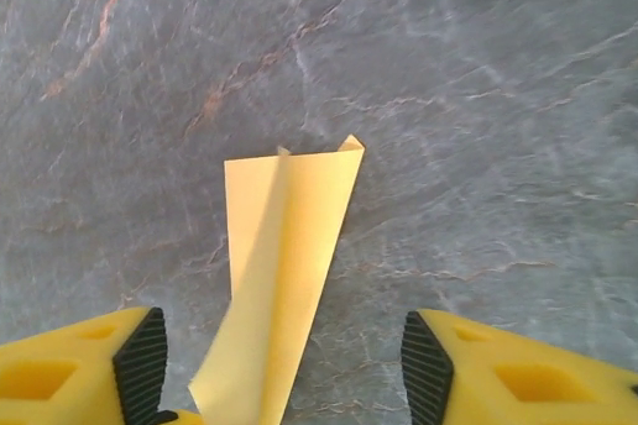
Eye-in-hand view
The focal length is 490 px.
From this vantage point, how far off is the paper plane near 284,265, in inches?
Answer: 9in
